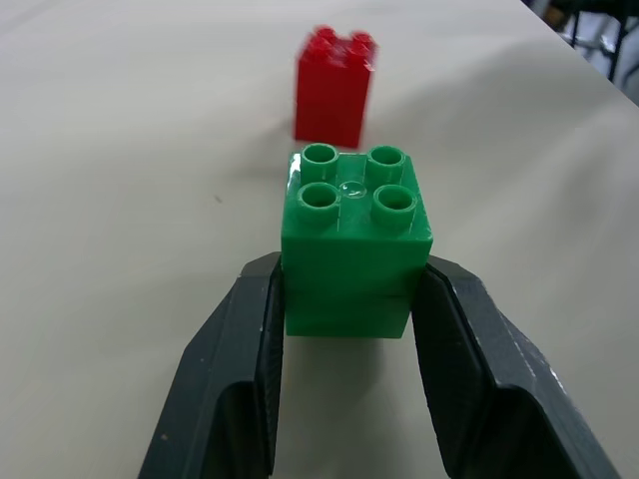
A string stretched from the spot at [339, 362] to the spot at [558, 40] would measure 0.34 metres.
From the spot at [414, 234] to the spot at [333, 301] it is 0.03 metres.
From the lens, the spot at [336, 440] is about 0.09 metres away.
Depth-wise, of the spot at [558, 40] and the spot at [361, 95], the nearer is the spot at [361, 95].
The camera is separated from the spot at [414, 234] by 0.08 metres.
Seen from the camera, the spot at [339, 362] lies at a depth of 0.10 metres.
